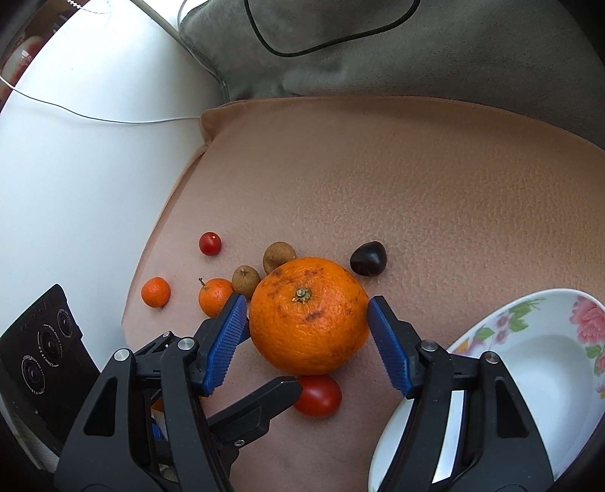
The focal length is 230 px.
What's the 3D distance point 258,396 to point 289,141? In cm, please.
24.5 centimetres
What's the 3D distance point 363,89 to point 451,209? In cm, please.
14.3 centimetres
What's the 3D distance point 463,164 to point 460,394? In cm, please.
15.9 centimetres
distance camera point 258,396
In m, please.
0.081 metres
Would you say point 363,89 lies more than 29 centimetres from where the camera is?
no
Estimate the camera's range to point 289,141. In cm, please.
25.0 centimetres
